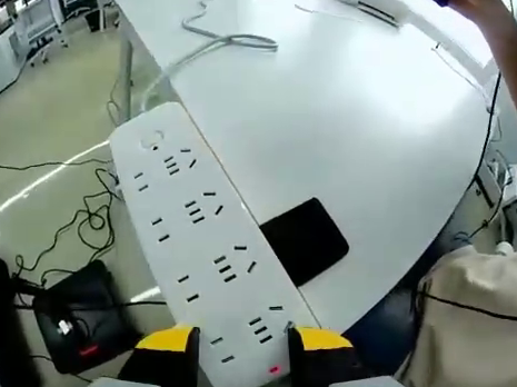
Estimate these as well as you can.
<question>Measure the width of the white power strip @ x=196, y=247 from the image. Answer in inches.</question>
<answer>around 2.8in</answer>
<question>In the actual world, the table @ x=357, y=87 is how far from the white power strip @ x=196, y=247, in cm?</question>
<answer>around 30.2cm</answer>
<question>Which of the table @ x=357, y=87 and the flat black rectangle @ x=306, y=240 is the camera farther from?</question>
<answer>the table</answer>
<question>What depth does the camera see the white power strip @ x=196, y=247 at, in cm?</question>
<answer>around 14.0cm</answer>
